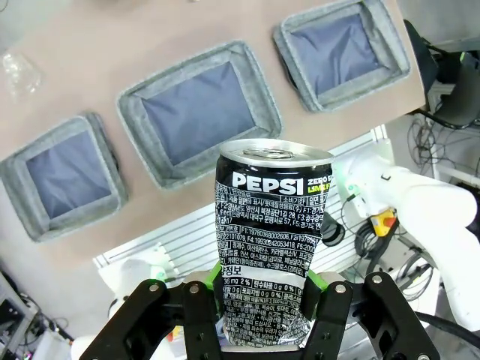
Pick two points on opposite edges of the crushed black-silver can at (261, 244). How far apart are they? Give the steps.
True size ≈ 4.1 cm
Edges: (217, 241), (315, 248)
Size in the image = √((315 - 217)² + (248 - 241)²) = 98 px
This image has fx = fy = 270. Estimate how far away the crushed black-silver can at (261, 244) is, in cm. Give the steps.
Distance from the camera = focal length · true size / size in the image = 270 · 4.1 / 98 = 11.3 cm
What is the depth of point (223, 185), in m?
0.105
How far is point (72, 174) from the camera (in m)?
0.555
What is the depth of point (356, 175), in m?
0.798
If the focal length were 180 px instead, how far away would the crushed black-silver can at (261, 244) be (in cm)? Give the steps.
Distance from the camera = focal length · true size / size in the image = 180 · 4.1 / 98 = 7.5 cm
